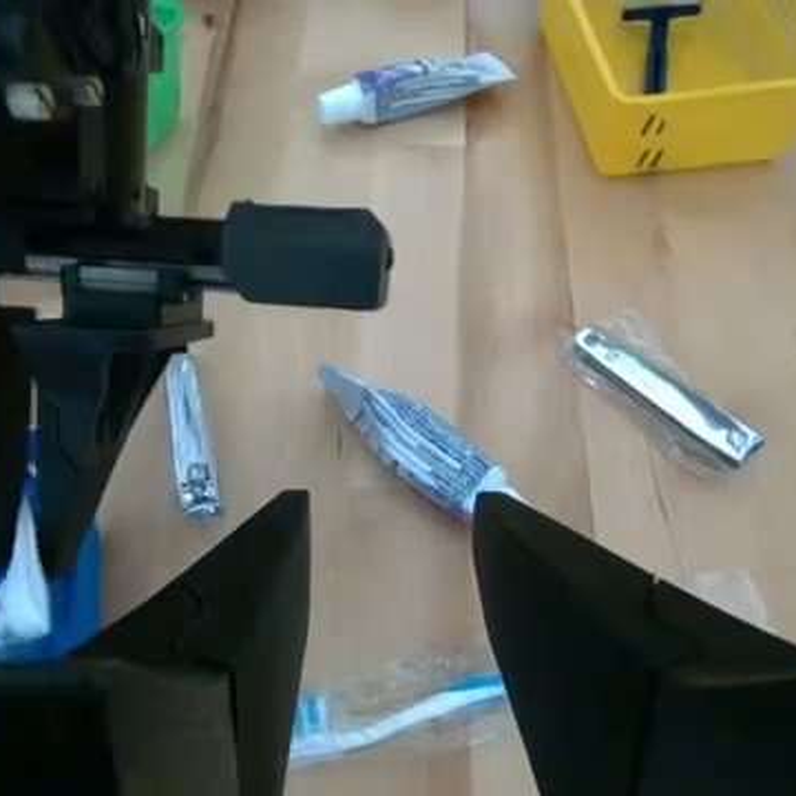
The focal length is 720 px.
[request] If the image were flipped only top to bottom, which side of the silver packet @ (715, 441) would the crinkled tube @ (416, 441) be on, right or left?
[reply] left
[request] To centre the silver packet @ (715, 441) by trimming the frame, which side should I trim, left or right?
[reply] left
